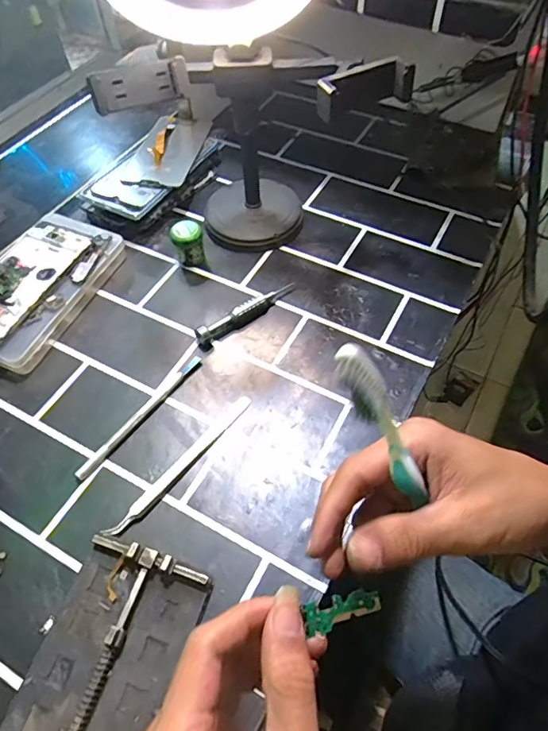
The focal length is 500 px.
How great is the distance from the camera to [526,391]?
133.4 centimetres

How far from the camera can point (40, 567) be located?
349 millimetres

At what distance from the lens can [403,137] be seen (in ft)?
1.945

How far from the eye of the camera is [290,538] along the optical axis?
1.166ft

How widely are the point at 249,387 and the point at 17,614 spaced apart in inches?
9.18

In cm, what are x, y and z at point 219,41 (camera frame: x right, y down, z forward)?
(-4.2, -25.0, 38.4)

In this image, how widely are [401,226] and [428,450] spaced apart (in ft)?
1.190

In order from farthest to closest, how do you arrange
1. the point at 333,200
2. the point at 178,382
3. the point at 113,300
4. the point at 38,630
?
the point at 333,200 → the point at 113,300 → the point at 178,382 → the point at 38,630

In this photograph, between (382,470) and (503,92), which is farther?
(503,92)

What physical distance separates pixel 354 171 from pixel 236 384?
36.9cm

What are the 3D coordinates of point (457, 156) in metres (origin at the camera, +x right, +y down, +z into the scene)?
(0.207, -0.236, 0.560)

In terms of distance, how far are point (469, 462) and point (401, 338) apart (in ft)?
0.736

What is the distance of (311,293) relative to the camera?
0.490m

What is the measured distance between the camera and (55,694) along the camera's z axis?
30.0cm

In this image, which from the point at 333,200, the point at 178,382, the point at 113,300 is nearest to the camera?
the point at 178,382

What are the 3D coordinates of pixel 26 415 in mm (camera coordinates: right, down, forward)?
(-209, 42, 419)

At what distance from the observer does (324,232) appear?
1.795 ft

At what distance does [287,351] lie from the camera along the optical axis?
1.478 ft

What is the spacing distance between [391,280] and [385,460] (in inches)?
11.54

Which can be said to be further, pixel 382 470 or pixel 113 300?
pixel 113 300

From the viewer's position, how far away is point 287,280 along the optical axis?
50.0cm

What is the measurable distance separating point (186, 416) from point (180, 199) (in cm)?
28.1

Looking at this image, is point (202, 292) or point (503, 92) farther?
point (503, 92)
